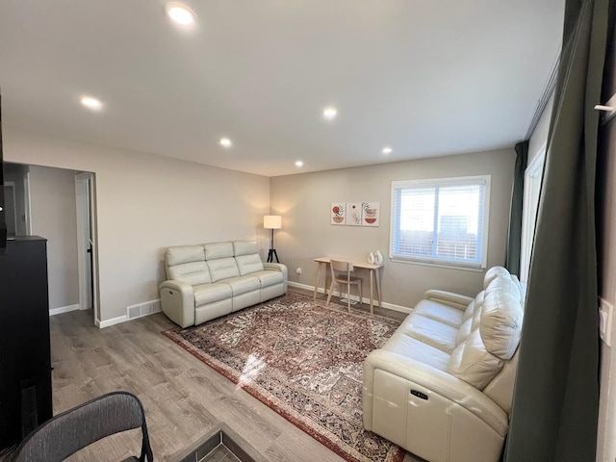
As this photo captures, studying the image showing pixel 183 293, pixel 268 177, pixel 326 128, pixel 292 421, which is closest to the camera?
pixel 292 421

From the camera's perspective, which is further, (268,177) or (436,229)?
(268,177)

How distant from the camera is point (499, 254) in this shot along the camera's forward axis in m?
3.32

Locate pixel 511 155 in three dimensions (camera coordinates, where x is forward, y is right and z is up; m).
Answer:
(3.18, 2.55, 0.95)

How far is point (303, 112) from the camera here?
86.5 inches

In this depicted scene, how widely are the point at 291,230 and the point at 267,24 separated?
14.1ft

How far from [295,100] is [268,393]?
2.41m

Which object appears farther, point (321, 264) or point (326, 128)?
point (321, 264)

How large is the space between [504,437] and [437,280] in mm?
2613

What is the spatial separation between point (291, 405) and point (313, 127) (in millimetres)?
2499

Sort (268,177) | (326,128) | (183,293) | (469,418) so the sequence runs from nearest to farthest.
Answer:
1. (469,418)
2. (326,128)
3. (183,293)
4. (268,177)

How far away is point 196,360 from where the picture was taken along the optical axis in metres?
2.63

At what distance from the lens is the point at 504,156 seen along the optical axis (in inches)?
127

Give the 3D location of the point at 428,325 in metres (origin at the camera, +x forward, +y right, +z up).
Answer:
(2.47, 1.17, -0.92)

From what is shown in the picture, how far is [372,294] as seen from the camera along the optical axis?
13.8 ft

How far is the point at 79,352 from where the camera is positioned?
274cm

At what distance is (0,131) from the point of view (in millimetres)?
1214

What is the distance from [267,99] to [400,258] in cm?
309

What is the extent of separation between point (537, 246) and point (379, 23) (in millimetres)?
1205

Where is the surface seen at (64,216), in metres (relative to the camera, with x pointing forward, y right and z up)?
(3.79, -3.65, 0.22)

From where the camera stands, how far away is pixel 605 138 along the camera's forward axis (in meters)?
0.88

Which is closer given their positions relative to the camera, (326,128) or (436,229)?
(326,128)

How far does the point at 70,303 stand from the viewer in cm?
394
